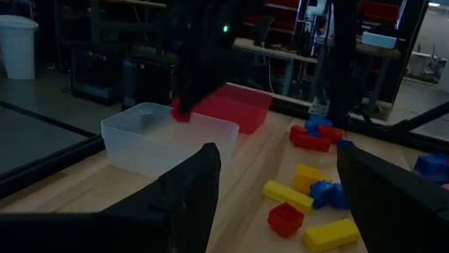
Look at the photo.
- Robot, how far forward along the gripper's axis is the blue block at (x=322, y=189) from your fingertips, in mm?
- ~240 mm.
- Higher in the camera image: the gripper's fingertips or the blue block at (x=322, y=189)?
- The gripper's fingertips.
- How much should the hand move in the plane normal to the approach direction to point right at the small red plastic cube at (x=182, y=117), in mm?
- Left 121 mm / down 93 mm.
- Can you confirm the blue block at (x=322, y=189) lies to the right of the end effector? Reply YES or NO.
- YES.
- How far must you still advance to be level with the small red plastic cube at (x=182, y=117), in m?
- ~0.281 m.
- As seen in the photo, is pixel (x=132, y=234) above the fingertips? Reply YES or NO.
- NO.
